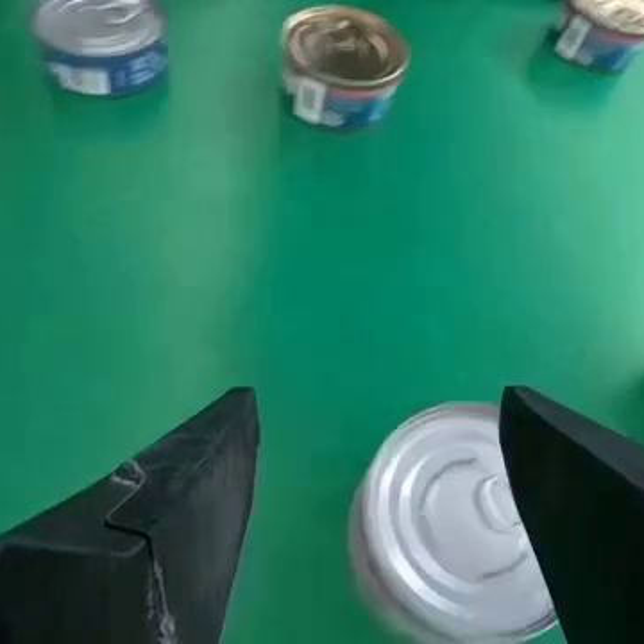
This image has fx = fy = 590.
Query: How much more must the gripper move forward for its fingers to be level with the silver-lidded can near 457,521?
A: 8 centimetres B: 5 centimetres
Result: A
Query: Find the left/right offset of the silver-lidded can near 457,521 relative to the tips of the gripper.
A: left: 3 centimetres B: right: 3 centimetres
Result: B
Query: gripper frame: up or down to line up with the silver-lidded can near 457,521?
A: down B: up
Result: A
